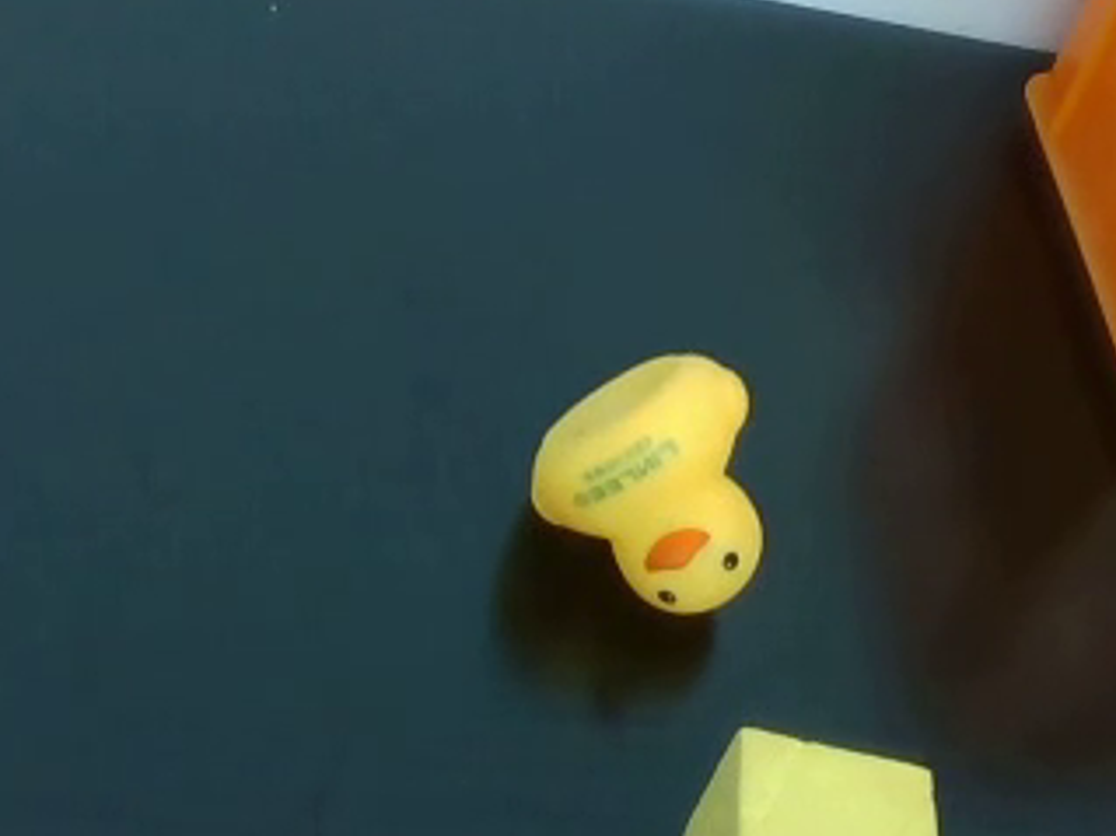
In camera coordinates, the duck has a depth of 16.6 in.
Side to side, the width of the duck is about 1.6 in.
